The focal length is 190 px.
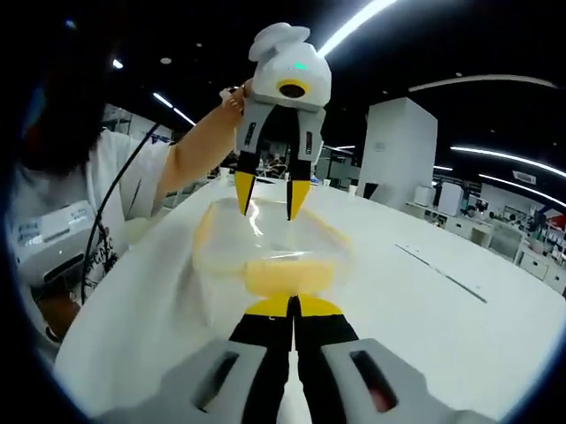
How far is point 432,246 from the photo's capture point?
0.467m

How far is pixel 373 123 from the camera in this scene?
3326mm

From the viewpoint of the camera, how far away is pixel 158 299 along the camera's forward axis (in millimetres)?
144

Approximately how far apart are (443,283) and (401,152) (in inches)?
124.65

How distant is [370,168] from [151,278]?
3894 mm

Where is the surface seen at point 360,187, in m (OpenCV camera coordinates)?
(1.423, -0.600, 3.772)

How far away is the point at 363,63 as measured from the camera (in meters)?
1.994

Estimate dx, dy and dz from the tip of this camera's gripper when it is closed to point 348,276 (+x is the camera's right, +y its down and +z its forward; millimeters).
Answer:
(72, 38, 138)

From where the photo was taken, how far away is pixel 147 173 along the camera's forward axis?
237mm

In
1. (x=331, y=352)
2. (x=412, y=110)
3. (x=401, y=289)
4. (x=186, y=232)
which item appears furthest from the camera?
(x=412, y=110)

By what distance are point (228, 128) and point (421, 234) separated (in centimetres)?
72.2

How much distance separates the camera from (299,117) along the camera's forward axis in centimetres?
18.6

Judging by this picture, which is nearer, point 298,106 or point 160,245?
point 298,106

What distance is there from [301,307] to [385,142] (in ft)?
12.231

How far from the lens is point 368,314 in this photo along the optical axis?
18.4 centimetres

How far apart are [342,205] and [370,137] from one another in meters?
3.261

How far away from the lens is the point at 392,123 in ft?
9.298

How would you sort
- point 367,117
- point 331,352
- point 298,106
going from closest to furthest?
point 331,352
point 298,106
point 367,117

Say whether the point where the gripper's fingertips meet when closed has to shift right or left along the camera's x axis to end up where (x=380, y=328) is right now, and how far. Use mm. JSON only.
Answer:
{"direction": "right", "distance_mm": 83}

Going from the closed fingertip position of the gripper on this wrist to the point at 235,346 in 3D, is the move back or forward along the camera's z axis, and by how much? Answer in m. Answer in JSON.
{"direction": "back", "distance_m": 0.074}

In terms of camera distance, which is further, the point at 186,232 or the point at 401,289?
the point at 186,232

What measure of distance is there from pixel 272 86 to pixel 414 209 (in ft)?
10.954

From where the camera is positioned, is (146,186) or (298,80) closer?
(298,80)

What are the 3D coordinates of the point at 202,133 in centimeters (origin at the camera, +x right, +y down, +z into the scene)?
(-14.8, -13.4, 25.9)

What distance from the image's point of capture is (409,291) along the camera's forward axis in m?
0.229

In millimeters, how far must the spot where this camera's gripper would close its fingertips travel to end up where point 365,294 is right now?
137

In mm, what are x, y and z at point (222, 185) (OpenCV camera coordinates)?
(-410, -178, 1012)
